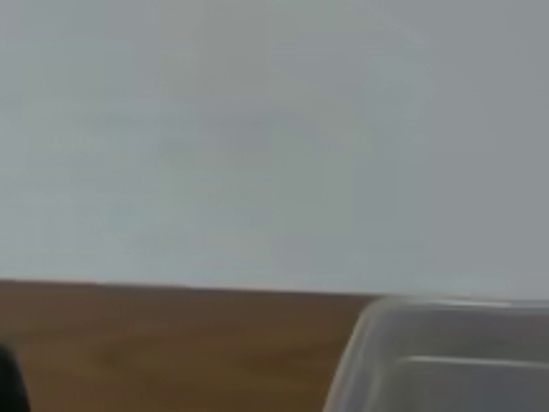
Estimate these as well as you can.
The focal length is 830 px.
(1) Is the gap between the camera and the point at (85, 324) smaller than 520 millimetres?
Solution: no
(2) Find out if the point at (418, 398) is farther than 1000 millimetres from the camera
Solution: no
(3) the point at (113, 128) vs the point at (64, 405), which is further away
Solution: the point at (113, 128)
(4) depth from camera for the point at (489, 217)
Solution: 628 millimetres
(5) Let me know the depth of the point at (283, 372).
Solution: 575 millimetres
